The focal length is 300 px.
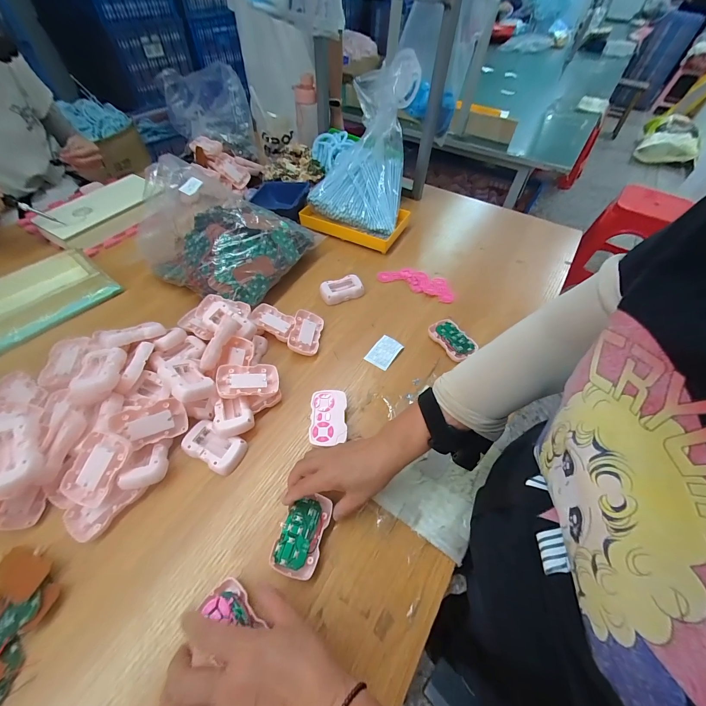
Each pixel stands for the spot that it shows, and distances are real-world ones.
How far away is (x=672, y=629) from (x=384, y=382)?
434 millimetres

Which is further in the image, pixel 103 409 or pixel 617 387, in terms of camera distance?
pixel 103 409

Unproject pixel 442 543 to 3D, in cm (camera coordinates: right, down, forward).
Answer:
(11.3, 24.2, 38.1)

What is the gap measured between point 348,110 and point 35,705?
1.884 m

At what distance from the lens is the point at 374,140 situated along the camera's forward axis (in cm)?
83.8

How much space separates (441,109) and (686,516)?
3.251 ft

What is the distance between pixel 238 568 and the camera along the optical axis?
1.193ft

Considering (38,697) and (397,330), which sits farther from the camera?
(397,330)

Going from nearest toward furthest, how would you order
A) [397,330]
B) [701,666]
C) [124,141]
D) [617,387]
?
[701,666] → [617,387] → [397,330] → [124,141]

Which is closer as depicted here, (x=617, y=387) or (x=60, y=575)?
(x=617, y=387)

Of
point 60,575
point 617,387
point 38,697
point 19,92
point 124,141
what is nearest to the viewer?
point 617,387

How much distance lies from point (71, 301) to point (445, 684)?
81.5 cm

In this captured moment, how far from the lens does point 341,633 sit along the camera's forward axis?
335 mm

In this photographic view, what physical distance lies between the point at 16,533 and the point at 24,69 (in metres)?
1.129

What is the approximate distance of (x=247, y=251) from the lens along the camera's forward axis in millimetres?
586

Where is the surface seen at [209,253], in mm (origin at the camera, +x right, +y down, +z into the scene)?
(-274, -190, 576)

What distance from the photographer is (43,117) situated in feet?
2.750

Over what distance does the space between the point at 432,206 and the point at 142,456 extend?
0.978 metres

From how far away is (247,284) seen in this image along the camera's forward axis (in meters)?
0.588

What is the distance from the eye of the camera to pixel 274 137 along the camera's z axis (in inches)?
37.71

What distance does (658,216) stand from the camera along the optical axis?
5.099ft

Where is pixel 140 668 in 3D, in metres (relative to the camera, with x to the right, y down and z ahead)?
(-0.224, 0.332, 0.317)

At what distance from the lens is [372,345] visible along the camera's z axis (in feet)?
1.940
